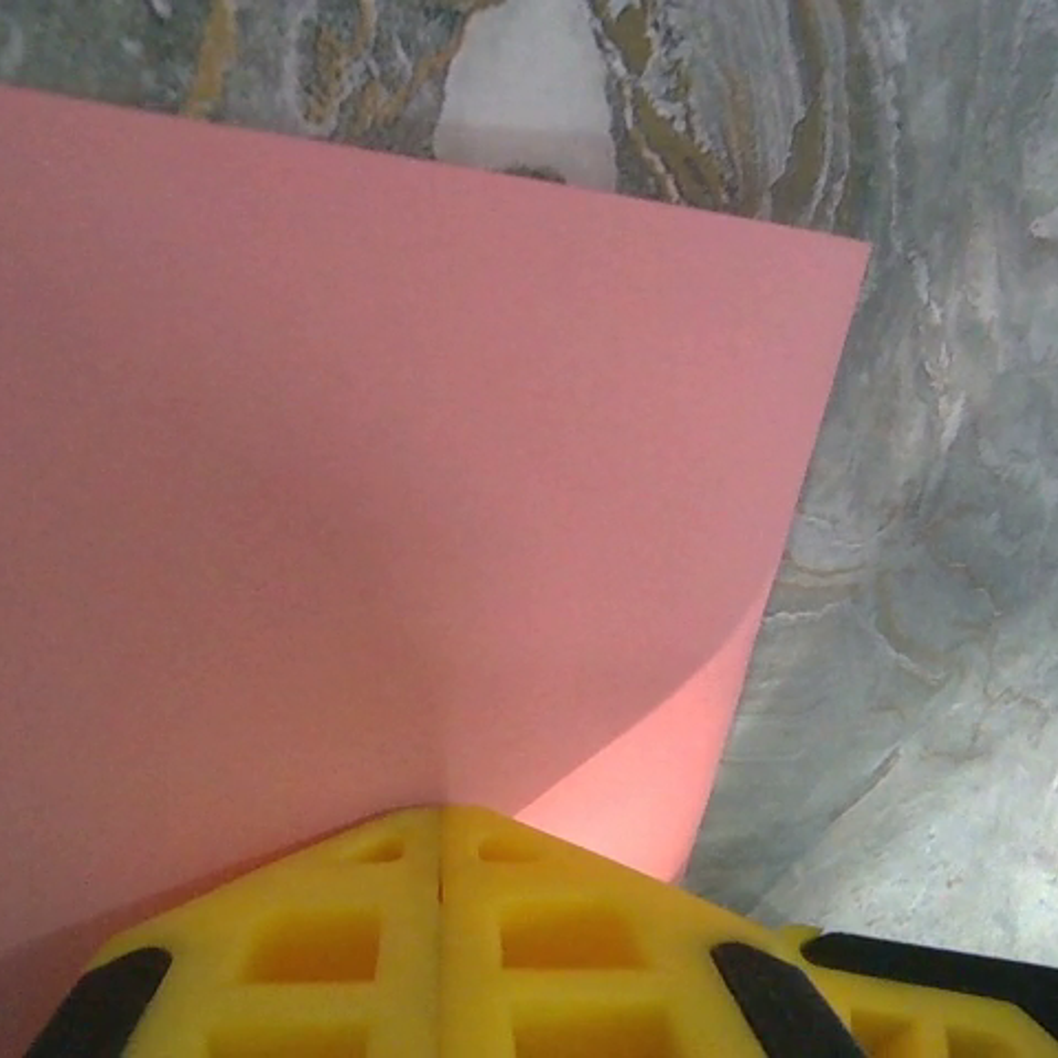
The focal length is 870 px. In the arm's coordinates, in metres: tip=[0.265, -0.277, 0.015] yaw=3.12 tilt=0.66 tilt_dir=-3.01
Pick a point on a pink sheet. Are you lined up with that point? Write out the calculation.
Pink sheet: pixel (294, 490)
Spot straight below the gripper: (430, 853)
Offset right in the image ~ -0.015 m
Offset up in the image ~ 0.044 m
Image right, in the arm's axes = (cos(yaw), sin(yaw)) = (cos(3.12), sin(3.12)) = (-1.000, 0.022)
Image up, in the arm's axes = (-sin(yaw), cos(yaw)) = (-0.022, -1.000)
Move = offset right * image right + offset up * image up = -0.015 * (-1.000, 0.022) + 0.044 * (-0.022, -1.000) = (0.014, -0.044) m
Target = tip + move = (0.265, -0.277) + (0.014, -0.044) = (0.279, -0.321) m
Distance to move = sqrt(0.014**2 + (-0.044)**2) = 0.046 m
Lined up (within 0.02 m)? 0.046 >= 0.02, so no
